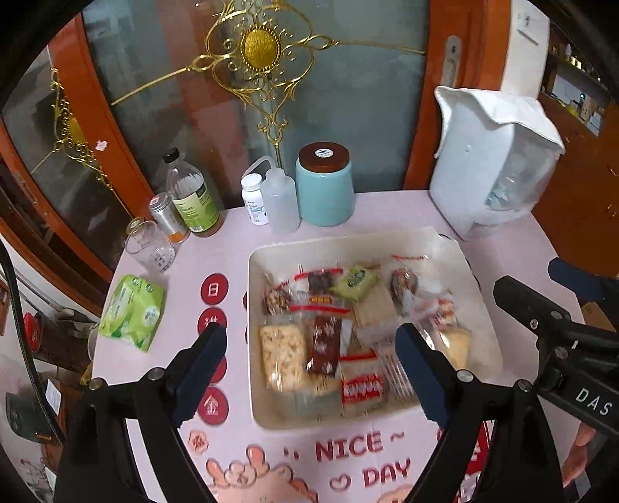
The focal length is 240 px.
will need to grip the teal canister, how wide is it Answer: Around 3.8 inches, I'd say.
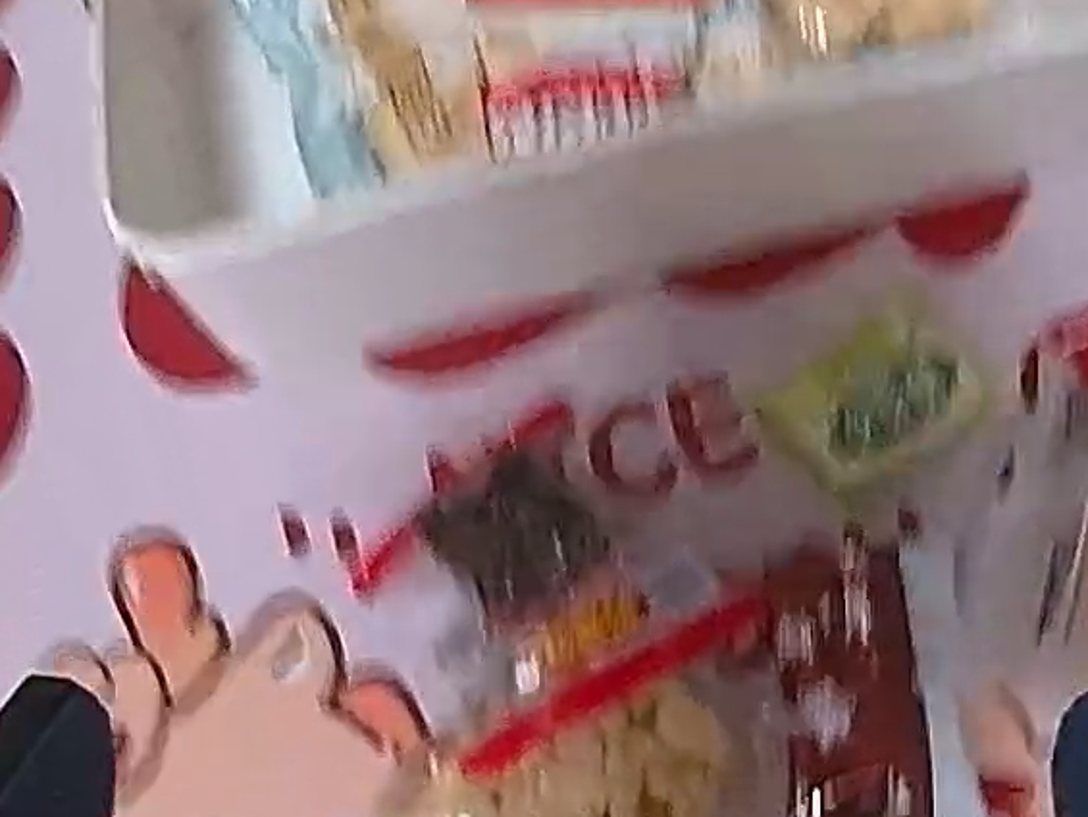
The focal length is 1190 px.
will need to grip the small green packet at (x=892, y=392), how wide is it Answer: Around 1.6 inches, I'd say.
